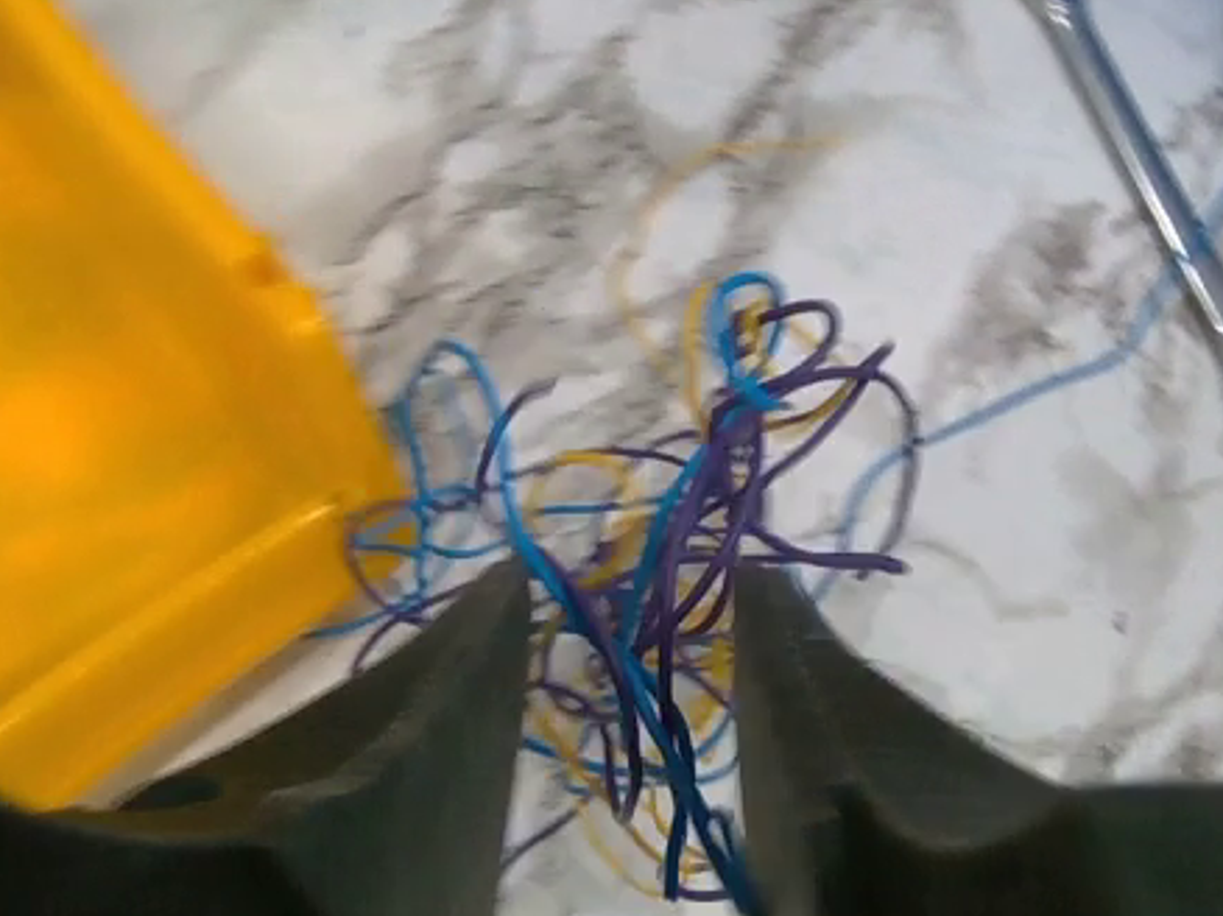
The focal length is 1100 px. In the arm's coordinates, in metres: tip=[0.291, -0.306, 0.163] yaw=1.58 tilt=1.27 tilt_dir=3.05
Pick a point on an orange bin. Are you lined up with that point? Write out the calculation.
Orange bin: at (6, 417)
Spot straight below the gripper: (491, 733)
Offset right in the image: about -0.122 m
Offset up in the image: about 0.068 m
Image right, in the arm's axes = (cos(yaw), sin(yaw)) = (cos(1.58), sin(1.58)) = (-0.009, 1.000)
Image up, in the arm's axes = (-sin(yaw), cos(yaw)) = (-1.000, -0.009)
Move = offset right * image right + offset up * image up = -0.122 * (-0.009, 1.000) + 0.068 * (-1.000, -0.009) = (-0.067, -0.123) m
Target = tip + move = (0.291, -0.306) + (-0.067, -0.123) = (0.224, -0.429) m
Distance to move = sqrt((-0.067)^2 + (-0.123)^2) = 0.140 m
Lined up (within 0.02 m)? 0.140 >= 0.02, so no
